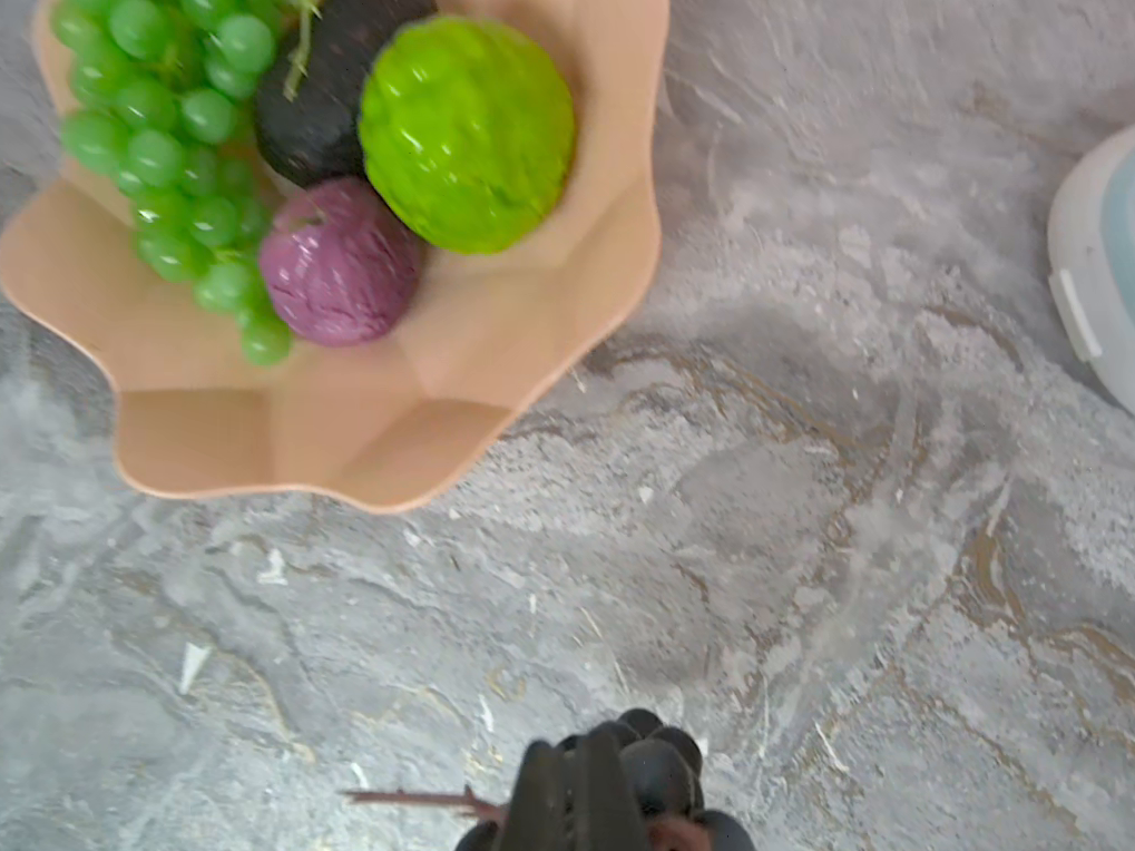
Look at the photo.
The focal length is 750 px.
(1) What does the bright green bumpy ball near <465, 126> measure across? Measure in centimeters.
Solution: roughly 7.2 centimeters
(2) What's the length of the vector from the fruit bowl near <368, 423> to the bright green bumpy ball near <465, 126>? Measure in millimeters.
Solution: roughly 106 millimeters
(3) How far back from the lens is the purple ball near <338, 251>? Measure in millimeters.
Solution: roughly 261 millimeters
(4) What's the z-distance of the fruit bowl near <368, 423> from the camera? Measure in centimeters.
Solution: roughly 27.4 centimeters
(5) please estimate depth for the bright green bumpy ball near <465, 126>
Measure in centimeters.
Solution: roughly 24.0 centimeters
